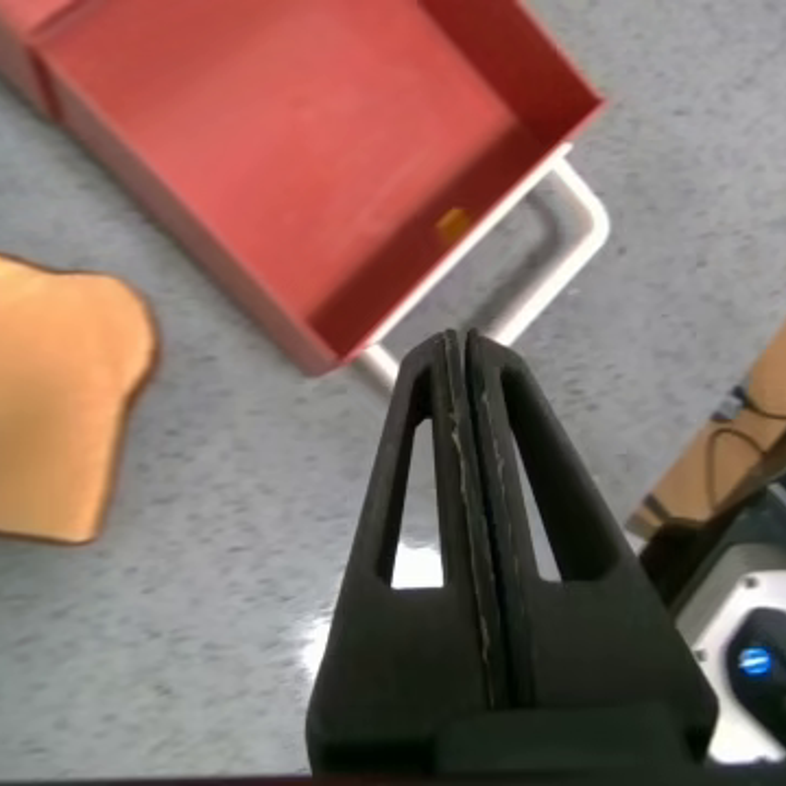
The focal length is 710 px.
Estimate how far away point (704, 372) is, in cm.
41.9
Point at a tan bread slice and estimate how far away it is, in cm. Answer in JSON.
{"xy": [14, 426], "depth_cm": 28.7}
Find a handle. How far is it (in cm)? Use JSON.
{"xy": [560, 219], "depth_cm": 40.2}
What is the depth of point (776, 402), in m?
1.428
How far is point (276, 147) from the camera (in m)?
0.357
